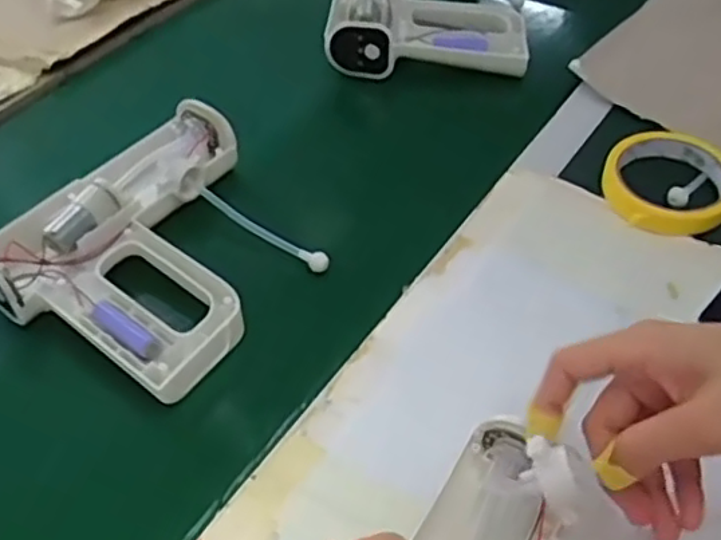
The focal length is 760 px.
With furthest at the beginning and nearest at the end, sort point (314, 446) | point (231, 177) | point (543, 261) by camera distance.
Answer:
point (231, 177) > point (543, 261) > point (314, 446)

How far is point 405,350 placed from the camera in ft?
1.542

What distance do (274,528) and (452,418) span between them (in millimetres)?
121

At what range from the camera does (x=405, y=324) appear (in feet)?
1.581

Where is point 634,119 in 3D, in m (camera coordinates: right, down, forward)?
(0.223, -0.121, 0.621)

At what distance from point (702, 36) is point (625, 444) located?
1.736 ft

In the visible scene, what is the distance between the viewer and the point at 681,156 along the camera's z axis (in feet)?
1.897

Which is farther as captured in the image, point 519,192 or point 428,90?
point 428,90

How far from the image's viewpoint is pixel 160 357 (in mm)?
469

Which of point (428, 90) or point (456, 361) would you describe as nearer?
point (456, 361)

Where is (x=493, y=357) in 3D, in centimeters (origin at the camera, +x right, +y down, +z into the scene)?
(8.3, 5.5, 46.8)

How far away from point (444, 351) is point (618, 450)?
0.171m

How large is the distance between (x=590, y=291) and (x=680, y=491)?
0.199 meters

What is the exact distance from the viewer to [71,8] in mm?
799

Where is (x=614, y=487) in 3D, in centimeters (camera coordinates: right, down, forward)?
(11.0, 9.4, 31.9)

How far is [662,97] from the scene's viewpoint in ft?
2.090

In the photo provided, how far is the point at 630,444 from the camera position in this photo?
0.307 meters

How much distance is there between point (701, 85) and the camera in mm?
648

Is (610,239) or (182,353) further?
(610,239)

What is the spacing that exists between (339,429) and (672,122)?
38.7 cm

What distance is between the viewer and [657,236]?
532mm

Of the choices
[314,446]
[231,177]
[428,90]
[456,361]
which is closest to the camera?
[314,446]

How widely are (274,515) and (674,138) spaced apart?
408 millimetres
